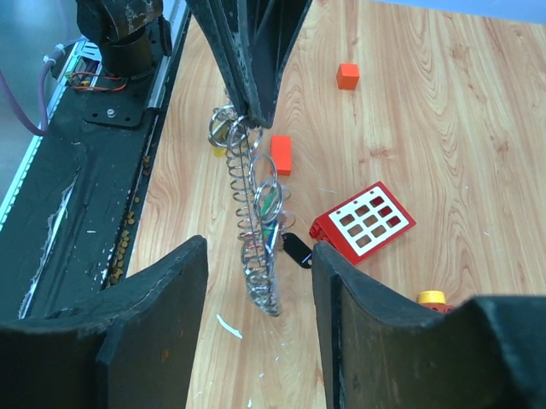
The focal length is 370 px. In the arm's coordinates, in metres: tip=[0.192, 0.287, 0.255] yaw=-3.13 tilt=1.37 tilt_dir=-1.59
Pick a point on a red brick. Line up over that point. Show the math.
Red brick: pixel (281, 154)
Spot straight below the gripper: (232, 335)
Offset right in the picture ~ 0.047 m
Offset up in the picture ~ 0.210 m
Picture right, in the arm's axes = (cos(yaw), sin(yaw)) = (cos(-3.13), sin(-3.13)) = (-1.000, -0.012)
Picture up, in the arm's axes = (-sin(yaw), cos(yaw)) = (0.012, -1.000)
Move = offset right * picture right + offset up * picture up = 0.047 * (-1.000, -0.012) + 0.210 * (0.012, -1.000) = (-0.044, -0.211) m
New position = tip + move = (0.192, 0.287) + (-0.044, -0.211) = (0.148, 0.076) m
Distance to move = sqrt((-0.044)**2 + (-0.211)**2) = 0.216 m
Lined up already (within 0.02 m)? 0.216 >= 0.02, so no
